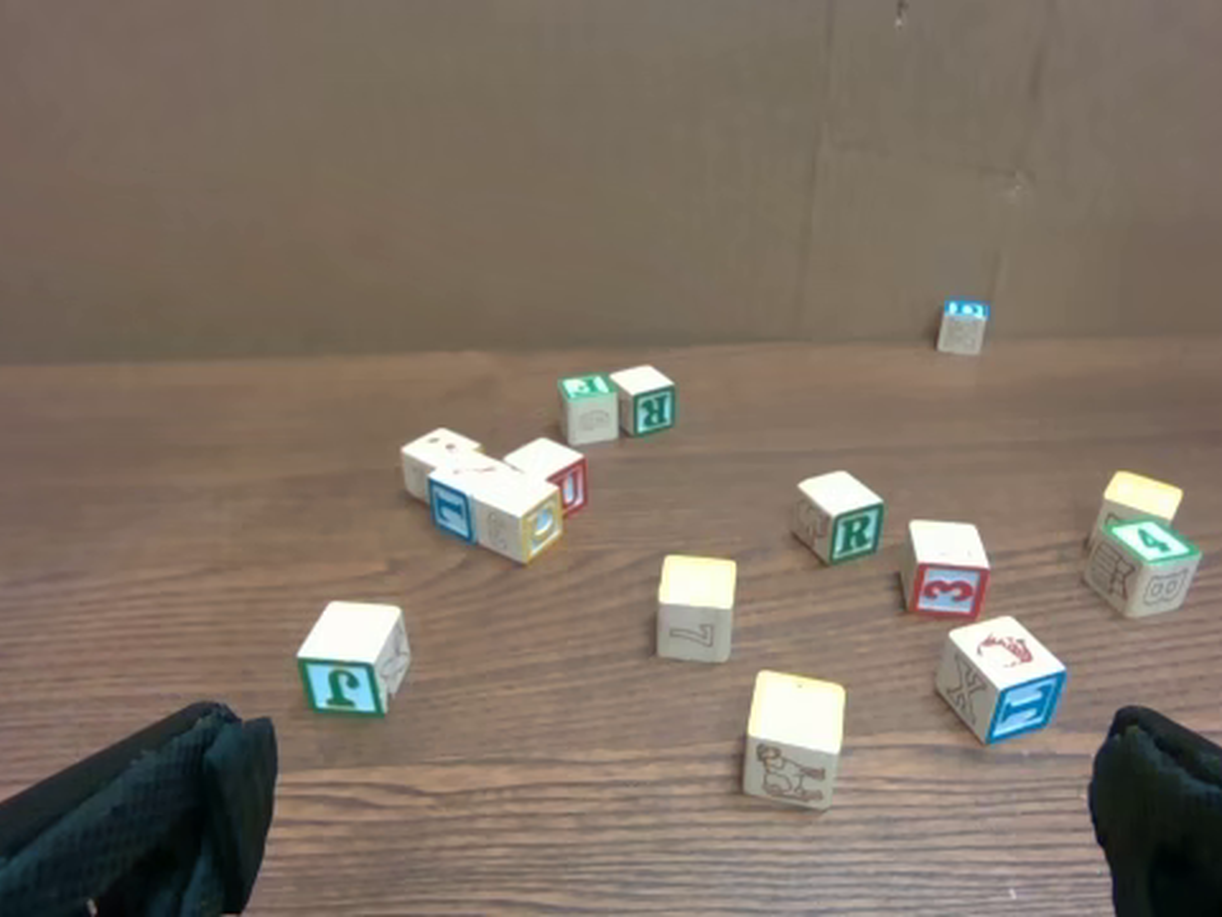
- 20 millimeters of clearance, enough for the wooden cube at (357, 650)?
- No.
